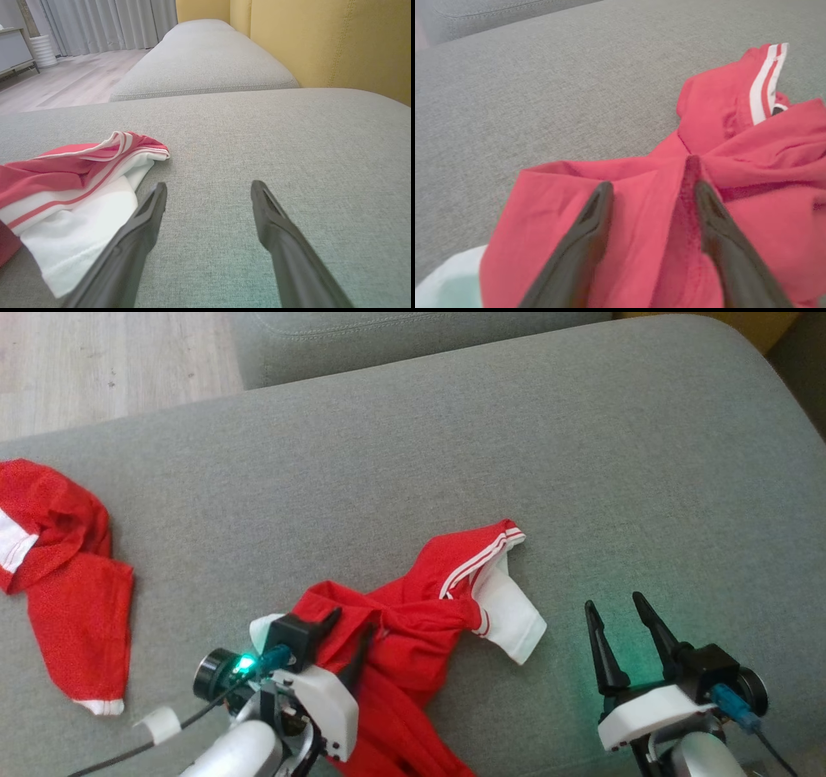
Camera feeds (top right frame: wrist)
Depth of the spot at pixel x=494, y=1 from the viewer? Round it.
0.43 m
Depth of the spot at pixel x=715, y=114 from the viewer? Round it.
0.15 m
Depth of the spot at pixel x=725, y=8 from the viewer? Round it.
0.34 m
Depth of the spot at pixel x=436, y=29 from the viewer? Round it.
0.43 m
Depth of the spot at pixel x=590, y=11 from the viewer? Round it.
0.32 m
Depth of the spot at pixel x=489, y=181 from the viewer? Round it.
0.16 m
